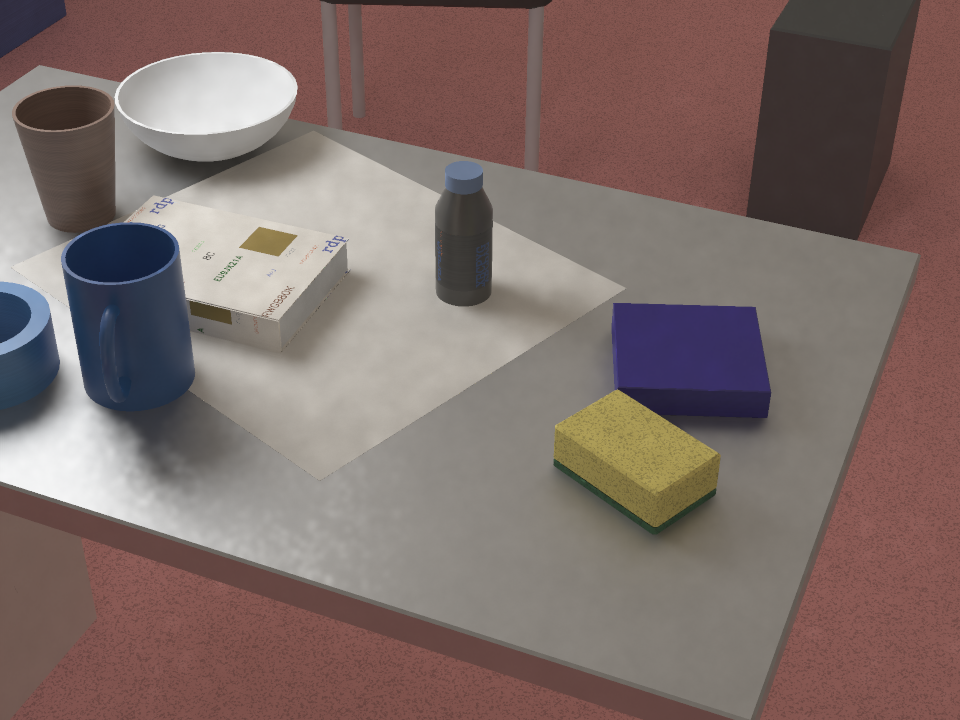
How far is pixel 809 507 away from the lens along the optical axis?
106.5 cm

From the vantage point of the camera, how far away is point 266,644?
2.121 m

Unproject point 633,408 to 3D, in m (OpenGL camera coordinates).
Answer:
(0.109, -0.034, -1.092)

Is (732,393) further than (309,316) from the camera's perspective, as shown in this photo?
No

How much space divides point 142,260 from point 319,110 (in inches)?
89.74

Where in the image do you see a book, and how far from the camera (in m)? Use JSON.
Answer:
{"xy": [248, 271], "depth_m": 1.240}

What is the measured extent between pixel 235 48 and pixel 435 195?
93.43 inches

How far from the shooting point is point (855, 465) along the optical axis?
95.88 inches

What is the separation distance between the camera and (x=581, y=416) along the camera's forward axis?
3.556 ft

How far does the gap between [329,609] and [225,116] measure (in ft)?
2.157

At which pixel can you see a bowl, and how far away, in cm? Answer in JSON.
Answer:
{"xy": [207, 104], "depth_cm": 151.5}

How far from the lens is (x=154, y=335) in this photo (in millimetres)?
1113

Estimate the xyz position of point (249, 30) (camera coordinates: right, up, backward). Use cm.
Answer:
(-55.6, 79.5, -371.7)

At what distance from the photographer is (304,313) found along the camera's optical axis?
48.60 inches

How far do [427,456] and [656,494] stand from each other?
0.583ft

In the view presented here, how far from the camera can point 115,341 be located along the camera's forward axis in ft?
3.629

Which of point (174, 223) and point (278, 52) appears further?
point (278, 52)

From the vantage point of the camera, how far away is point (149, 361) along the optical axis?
44.19 inches
